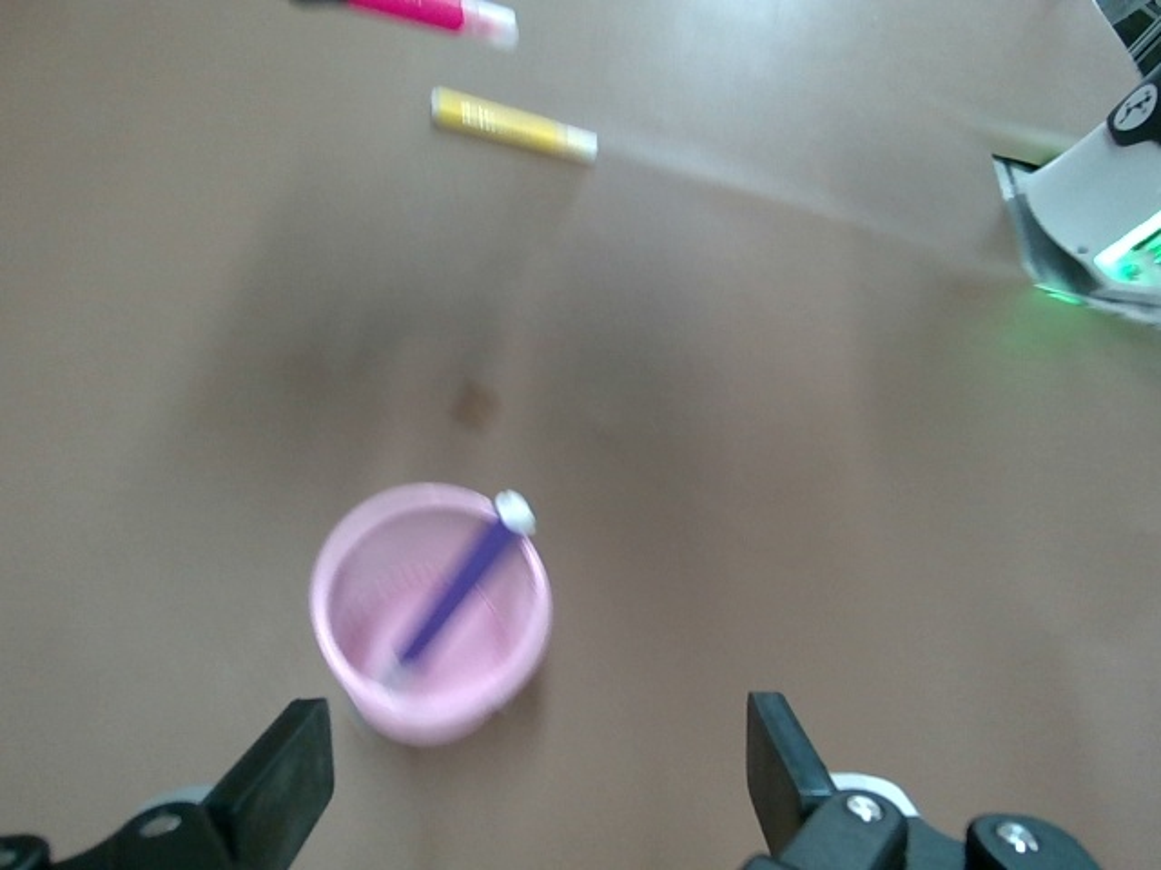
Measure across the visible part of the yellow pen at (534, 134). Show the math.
Real size: about 13.2 cm
Endpoints: (432, 104), (595, 153)
Size in the image = sqrt((595 - 432)^2 + (153 - 104)^2) = 170 px
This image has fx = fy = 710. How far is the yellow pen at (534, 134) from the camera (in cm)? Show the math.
Depth = focal length * real size / size in the image = 710 * 13.2 / 170 = 55.1 cm
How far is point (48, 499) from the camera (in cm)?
34.6
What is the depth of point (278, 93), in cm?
51.2
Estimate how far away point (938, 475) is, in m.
0.504
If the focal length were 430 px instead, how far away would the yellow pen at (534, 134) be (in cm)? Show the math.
Depth = focal length * real size / size in the image = 430 * 13.2 / 170 = 33.4 cm
